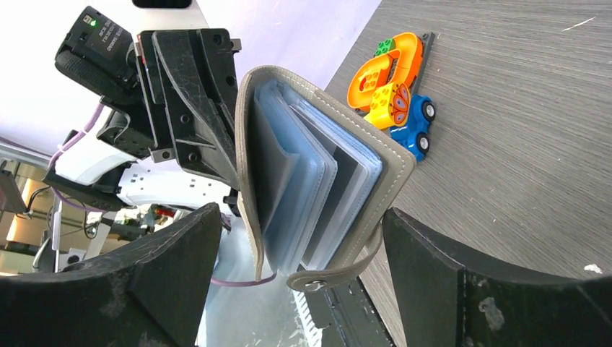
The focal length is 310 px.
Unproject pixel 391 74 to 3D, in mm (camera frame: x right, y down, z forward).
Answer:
(136, -162, 506)

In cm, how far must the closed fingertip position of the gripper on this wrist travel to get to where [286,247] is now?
2.1

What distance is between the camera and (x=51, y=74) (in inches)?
23.92

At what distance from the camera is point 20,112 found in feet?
2.070

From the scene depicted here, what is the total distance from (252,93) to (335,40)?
25.66 inches

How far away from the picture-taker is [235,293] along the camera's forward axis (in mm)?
719

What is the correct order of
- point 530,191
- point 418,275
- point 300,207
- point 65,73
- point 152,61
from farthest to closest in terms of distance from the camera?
point 530,191, point 65,73, point 152,61, point 300,207, point 418,275

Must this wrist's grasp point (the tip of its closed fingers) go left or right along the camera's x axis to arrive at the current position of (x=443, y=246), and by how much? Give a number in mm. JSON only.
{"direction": "right", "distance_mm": 43}

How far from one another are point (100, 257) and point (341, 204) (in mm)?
89

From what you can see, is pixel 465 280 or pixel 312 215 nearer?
pixel 465 280

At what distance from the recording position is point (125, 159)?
1.386 feet

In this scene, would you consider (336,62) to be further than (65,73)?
Yes

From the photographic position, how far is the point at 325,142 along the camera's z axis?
13.4 cm

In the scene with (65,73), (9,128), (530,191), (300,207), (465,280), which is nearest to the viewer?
(465,280)

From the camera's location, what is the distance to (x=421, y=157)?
0.403 m

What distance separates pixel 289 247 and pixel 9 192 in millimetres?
823

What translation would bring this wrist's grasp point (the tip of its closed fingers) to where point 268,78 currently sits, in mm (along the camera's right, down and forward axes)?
(-16, -63, 2)

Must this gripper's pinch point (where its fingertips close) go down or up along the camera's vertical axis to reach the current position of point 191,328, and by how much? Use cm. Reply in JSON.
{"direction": "down", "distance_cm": 3.7}

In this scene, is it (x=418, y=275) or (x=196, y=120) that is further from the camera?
(x=196, y=120)

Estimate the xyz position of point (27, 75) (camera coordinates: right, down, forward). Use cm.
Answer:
(-54.3, -19.2, 59.9)

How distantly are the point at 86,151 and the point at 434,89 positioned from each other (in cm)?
48.8

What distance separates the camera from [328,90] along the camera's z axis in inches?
27.82

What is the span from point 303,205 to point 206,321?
2.622 feet

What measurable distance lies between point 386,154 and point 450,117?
0.318m

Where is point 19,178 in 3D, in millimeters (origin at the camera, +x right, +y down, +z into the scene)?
(-611, 9, 655)

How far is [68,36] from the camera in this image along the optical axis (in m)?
0.255

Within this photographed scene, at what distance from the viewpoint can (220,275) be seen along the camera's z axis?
836 mm
